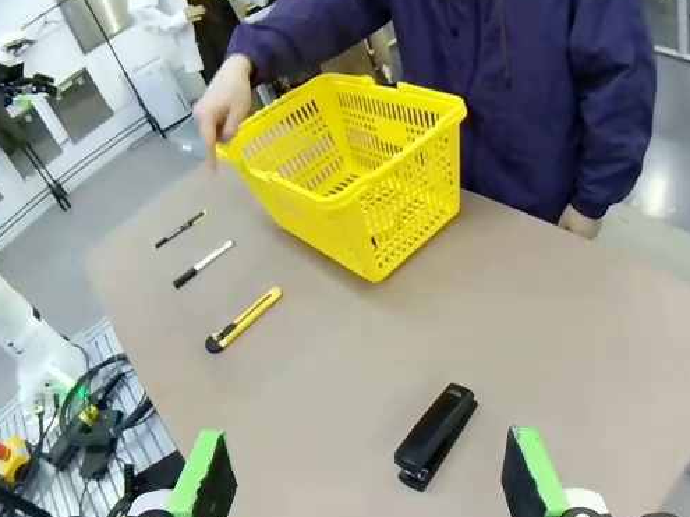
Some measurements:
I'm wondering how far pixel (188,432) is from pixel (297,308). Answer in centimeters. Number only.
24.1
I'm wondering how far pixel (230,363) is from pixel (66,510). Answer in centimeters. Number only.
49.1
I'm wondering how far pixel (259,422) is from pixel (103,268). Answer in centimeters. Number only.
63.0
